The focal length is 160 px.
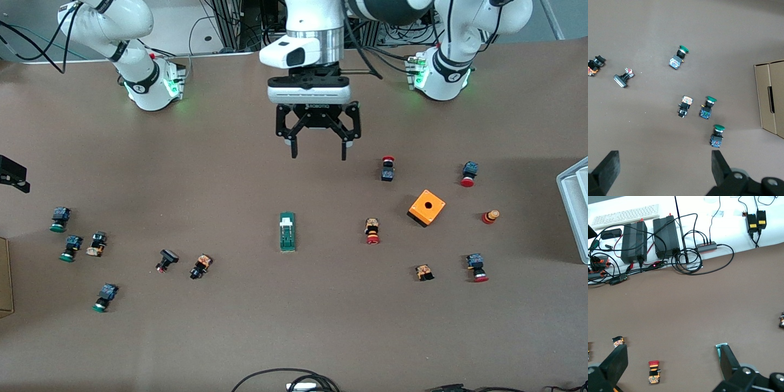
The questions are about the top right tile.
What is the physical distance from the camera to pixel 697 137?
596 mm

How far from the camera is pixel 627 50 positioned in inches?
21.41

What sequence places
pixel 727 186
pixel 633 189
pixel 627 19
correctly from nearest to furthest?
1. pixel 727 186
2. pixel 627 19
3. pixel 633 189

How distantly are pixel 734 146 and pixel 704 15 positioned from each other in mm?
492

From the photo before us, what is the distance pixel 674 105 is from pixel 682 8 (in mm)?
342

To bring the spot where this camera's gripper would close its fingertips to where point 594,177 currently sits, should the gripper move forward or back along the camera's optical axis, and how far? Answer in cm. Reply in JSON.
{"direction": "back", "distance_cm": 5.4}

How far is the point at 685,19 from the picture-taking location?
55.4 centimetres

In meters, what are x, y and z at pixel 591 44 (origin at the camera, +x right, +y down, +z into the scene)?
(-0.331, -0.186, 0.531)

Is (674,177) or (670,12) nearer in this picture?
(670,12)

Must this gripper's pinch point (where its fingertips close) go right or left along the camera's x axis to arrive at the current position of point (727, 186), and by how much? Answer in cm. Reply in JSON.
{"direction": "right", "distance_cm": 4.7}

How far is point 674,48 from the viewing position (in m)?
0.559

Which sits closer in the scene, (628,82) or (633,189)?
(628,82)

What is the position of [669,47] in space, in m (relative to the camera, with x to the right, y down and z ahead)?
(-0.059, -0.180, 0.557)

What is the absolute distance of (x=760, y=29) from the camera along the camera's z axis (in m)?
0.582

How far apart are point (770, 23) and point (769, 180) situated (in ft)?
2.062

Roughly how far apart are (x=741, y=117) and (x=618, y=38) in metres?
0.531

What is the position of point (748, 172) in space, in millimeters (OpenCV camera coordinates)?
(244, 291, 628)

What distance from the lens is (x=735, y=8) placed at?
1.860 feet

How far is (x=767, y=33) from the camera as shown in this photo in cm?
58.6

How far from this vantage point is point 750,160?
0.624 metres

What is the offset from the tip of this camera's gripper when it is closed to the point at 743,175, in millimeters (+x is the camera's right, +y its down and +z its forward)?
(60, -8, -55)

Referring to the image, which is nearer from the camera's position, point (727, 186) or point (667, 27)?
point (727, 186)

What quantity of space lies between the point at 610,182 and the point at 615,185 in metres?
0.569

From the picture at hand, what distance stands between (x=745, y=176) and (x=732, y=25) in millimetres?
572

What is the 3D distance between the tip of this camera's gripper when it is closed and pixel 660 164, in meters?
0.477

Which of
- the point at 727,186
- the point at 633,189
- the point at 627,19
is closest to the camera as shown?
the point at 727,186

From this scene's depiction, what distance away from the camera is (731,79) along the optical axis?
1.932 feet
